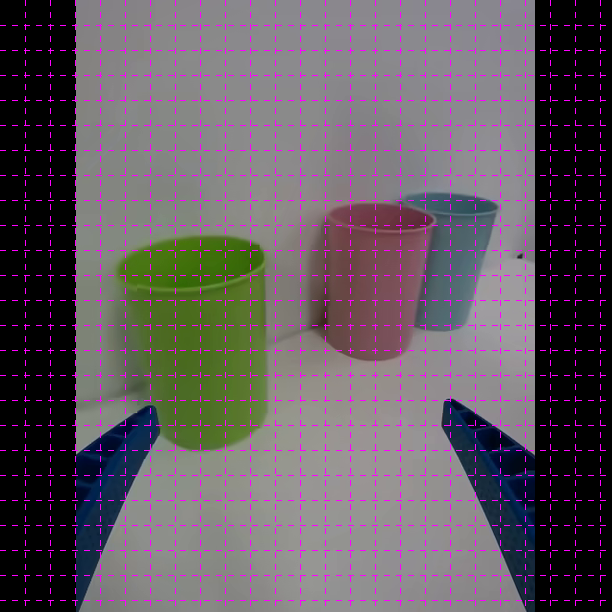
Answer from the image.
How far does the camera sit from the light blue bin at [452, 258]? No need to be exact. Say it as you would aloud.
sixty-two centimetres

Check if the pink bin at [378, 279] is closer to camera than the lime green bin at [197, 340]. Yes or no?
no

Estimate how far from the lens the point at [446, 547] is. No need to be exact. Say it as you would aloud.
thirty-five centimetres

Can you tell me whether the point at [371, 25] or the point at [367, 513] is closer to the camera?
the point at [367, 513]

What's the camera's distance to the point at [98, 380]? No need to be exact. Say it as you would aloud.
fifty-one centimetres

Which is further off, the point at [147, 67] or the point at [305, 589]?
the point at [147, 67]

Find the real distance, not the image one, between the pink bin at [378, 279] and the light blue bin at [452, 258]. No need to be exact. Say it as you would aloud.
sixteen centimetres

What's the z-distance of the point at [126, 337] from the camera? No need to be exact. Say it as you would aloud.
fifty-one centimetres

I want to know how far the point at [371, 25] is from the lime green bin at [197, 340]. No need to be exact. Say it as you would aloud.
fifty centimetres

